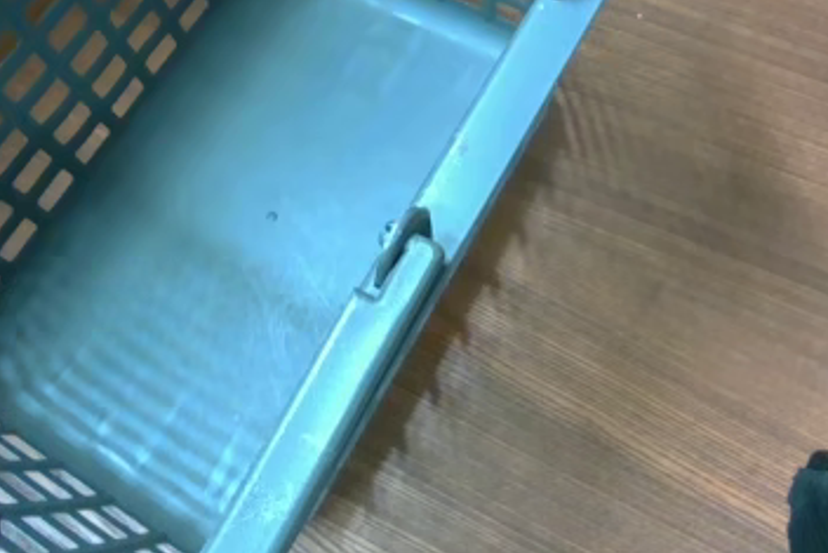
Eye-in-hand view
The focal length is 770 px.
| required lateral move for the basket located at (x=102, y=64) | left |
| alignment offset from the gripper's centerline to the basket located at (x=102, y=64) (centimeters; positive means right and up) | (-16.9, -3.6) |
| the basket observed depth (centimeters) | 44.1 |
